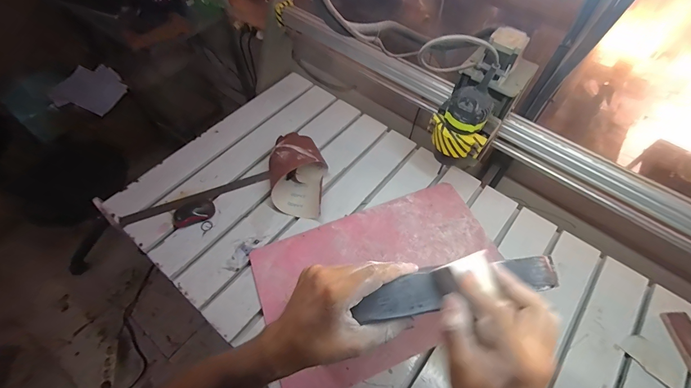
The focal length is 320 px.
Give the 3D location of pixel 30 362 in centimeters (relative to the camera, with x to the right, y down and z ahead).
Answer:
(-131.4, 70.2, 132.7)

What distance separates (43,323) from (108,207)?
109.4 centimetres

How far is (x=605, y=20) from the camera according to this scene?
0.573 meters

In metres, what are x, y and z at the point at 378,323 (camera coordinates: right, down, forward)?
(0.031, 0.120, 0.297)

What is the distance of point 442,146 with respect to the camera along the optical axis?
654 mm

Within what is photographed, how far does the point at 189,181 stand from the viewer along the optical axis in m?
0.850

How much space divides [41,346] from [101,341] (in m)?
0.240

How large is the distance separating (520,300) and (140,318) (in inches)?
63.57

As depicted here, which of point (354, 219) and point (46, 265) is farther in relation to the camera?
point (46, 265)

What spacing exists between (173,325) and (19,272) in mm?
743

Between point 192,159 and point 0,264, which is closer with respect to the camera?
point 192,159

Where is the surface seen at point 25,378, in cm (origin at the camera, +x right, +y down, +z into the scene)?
(-131.6, 75.9, 130.8)

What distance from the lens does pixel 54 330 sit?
140.3cm

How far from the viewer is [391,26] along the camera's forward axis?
0.585 m

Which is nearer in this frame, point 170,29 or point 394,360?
point 394,360

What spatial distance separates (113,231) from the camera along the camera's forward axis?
5.110 feet

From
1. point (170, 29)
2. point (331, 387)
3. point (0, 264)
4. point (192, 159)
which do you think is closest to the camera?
point (331, 387)

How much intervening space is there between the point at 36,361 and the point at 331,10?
1826mm

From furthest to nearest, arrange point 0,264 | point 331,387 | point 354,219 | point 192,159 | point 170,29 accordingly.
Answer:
point 0,264, point 170,29, point 192,159, point 354,219, point 331,387

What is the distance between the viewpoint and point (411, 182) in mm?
865

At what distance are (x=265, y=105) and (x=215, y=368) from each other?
2.653 feet

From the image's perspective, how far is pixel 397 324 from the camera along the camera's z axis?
0.299 m

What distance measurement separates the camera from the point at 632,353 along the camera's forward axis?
0.632 metres
